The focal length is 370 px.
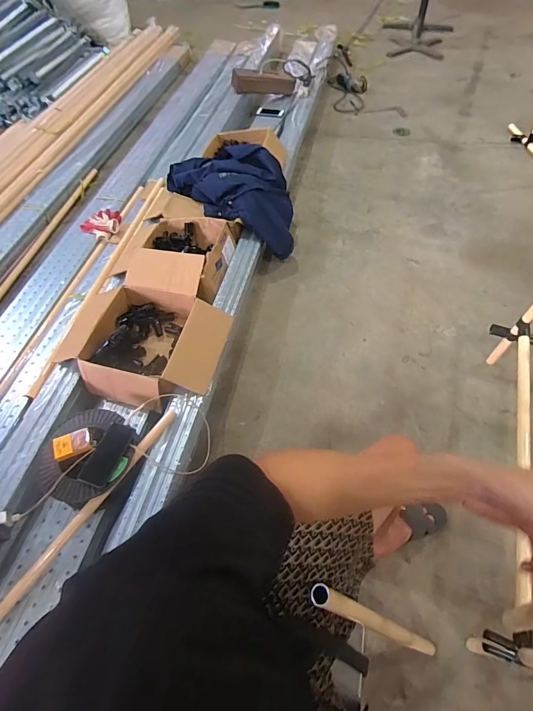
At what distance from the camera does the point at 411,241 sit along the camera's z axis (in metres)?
1.620

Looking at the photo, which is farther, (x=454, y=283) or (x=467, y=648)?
(x=454, y=283)

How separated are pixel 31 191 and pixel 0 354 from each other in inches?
41.37

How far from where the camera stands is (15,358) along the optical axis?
1230mm

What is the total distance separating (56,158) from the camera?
1.955 metres

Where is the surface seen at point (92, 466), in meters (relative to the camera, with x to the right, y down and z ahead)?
(-0.435, 0.277, 0.924)

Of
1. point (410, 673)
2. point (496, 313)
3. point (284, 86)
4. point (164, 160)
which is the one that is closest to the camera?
point (410, 673)

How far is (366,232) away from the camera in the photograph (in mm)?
1692

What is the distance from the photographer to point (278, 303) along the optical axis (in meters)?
1.461

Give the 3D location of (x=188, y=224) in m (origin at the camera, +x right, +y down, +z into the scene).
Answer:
(-0.301, -0.503, 1.422)

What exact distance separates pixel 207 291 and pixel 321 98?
1.887 meters

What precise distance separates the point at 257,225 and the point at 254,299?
0.282 meters

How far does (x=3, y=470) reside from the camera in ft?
3.117

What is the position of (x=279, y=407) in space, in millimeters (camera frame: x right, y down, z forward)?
(41, 169, 1203)

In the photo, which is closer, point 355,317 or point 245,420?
point 245,420

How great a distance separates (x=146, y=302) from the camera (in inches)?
51.84

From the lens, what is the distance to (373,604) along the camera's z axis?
0.908 meters

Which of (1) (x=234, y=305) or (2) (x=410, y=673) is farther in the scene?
(1) (x=234, y=305)

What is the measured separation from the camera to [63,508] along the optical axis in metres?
0.992

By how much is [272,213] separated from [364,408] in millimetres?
826

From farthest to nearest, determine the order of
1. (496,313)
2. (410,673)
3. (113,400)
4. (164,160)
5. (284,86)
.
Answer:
(284,86) → (164,160) → (496,313) → (113,400) → (410,673)

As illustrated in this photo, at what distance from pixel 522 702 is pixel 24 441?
4.367 feet

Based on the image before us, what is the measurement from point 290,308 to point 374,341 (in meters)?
0.343
